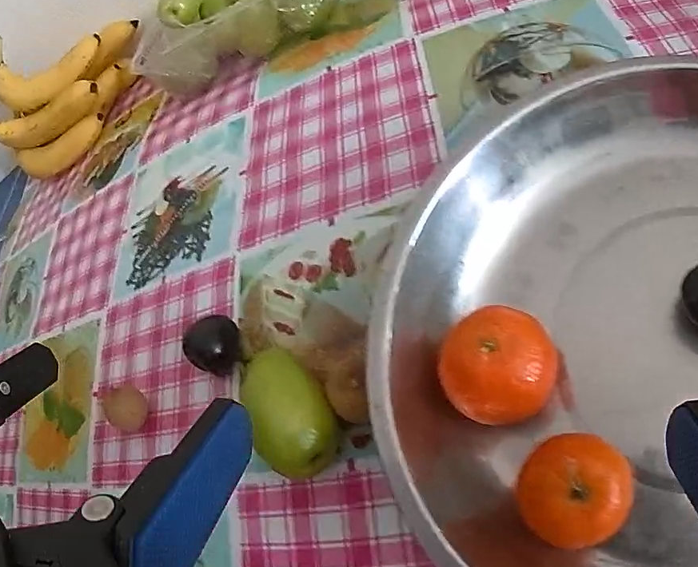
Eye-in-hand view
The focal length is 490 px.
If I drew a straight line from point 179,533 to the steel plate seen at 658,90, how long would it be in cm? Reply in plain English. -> In the real scene, point 179,533 and the steel plate seen at 658,90 are separated by 22.5 cm, point to point.
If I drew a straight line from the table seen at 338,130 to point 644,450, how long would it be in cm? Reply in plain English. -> In the real scene, the table seen at 338,130 and point 644,450 are separated by 23.3 cm, point to point.
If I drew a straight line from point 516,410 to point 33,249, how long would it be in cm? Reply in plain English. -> In the real scene, point 516,410 and point 33,249 are separated by 49.0 cm, point to point.
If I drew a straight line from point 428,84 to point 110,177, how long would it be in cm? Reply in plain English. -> In the real scene, point 428,84 and point 110,177 are separated by 29.8 cm, point to point.
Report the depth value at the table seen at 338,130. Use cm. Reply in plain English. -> The z-distance from the camera to the table seen at 338,130 is 28.2 cm.
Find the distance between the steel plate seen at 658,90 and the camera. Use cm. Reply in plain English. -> The distance between the lens and the steel plate seen at 658,90 is 16.7 cm.
